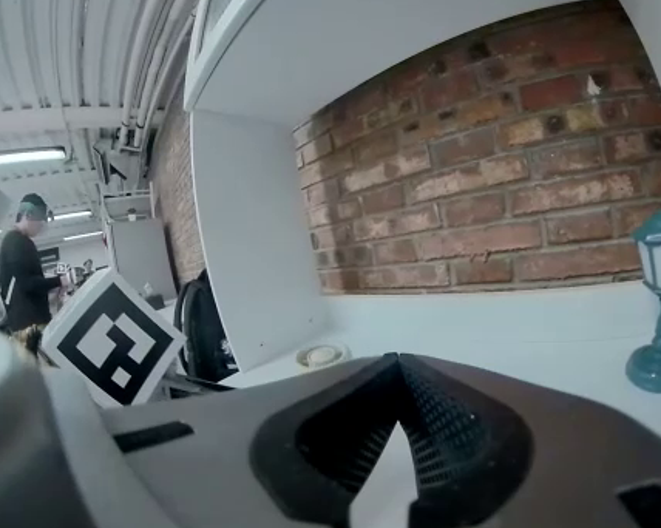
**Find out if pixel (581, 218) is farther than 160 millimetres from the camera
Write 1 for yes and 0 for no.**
1

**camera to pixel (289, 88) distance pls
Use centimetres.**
I'd say 39.5 centimetres.

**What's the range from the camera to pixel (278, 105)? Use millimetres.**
Estimated at 454 millimetres.

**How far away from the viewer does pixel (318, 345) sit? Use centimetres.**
It's roughly 50.7 centimetres from the lens.

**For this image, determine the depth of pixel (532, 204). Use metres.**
Roughly 0.285 metres from the viewpoint.

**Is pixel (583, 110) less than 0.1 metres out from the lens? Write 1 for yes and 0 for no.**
0

